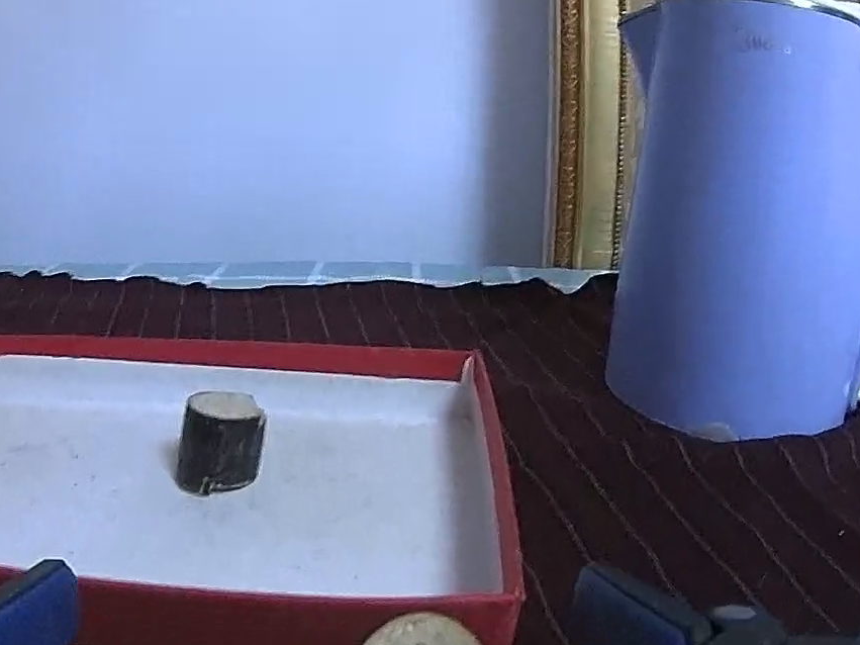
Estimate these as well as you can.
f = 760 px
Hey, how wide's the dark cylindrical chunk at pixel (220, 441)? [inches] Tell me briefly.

About 1.3 inches, judging by the image.

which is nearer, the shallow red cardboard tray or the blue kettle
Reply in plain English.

The shallow red cardboard tray, by the look of it.

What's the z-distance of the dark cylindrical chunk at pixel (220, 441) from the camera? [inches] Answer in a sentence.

The camera is 11.3 inches from the dark cylindrical chunk at pixel (220, 441).

